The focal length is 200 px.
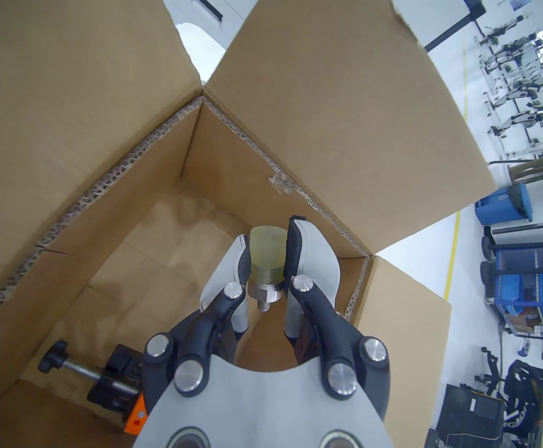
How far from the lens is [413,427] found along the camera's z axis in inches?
7.32

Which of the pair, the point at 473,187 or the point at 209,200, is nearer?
the point at 473,187

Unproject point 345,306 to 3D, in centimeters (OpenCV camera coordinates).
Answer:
(8.3, 8.0, 21.3)

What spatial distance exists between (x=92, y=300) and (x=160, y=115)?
0.22m

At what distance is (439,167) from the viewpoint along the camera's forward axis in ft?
0.50

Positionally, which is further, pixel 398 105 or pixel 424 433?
pixel 424 433

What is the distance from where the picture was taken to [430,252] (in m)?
1.77

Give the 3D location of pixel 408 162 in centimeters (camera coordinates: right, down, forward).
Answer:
(11.3, -5.3, 15.6)

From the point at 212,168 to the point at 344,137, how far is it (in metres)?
0.15

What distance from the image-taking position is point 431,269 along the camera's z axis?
1.74 meters

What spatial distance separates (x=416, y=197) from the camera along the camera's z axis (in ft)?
0.57

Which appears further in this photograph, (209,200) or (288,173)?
(209,200)

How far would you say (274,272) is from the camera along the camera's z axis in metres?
0.12

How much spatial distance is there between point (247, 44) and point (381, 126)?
0.11 metres

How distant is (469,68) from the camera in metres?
2.73

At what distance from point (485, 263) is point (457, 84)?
8.099 ft

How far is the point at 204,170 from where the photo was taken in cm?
24.8

